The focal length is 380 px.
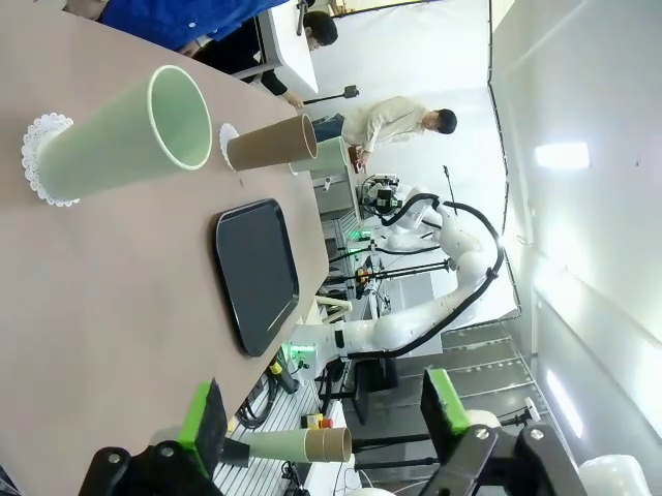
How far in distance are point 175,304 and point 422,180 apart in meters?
3.179

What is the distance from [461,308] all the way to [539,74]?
8.839ft

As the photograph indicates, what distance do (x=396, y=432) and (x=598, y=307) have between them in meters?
2.397

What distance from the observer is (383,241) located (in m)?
2.734

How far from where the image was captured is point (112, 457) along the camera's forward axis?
0.080 meters

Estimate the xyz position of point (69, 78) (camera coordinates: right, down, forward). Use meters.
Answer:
(-0.281, -0.189, 0.309)

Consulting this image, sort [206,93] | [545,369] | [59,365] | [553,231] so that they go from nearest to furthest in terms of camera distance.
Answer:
[59,365], [206,93], [553,231], [545,369]

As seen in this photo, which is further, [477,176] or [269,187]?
[477,176]

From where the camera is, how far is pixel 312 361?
1.185 meters

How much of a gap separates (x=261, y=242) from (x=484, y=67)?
2.934 m

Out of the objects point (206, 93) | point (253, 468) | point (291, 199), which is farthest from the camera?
point (291, 199)

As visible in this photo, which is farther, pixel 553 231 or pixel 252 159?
pixel 553 231

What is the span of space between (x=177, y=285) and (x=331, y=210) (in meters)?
2.819

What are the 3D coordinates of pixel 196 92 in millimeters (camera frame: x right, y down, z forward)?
(-113, -137, 289)

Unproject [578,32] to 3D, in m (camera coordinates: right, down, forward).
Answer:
(1.738, -1.519, 1.855)

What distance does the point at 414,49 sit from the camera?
8.796 feet

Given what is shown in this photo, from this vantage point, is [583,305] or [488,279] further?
[583,305]

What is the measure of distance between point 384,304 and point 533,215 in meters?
2.013

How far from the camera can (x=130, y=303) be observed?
385 mm

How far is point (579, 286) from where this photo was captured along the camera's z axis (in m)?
2.724

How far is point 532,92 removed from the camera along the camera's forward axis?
2853 millimetres

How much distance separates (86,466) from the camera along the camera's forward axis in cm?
26.2

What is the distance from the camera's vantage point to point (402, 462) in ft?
4.786
